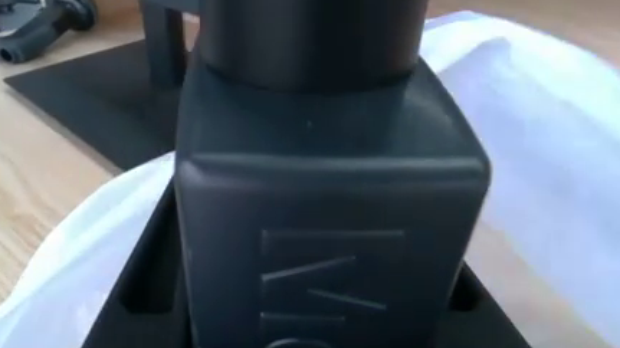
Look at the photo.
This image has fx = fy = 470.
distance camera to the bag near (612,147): 15.4 centimetres.
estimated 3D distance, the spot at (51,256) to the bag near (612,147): 17.6 centimetres.
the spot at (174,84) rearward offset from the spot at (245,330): 37.2 centimetres.
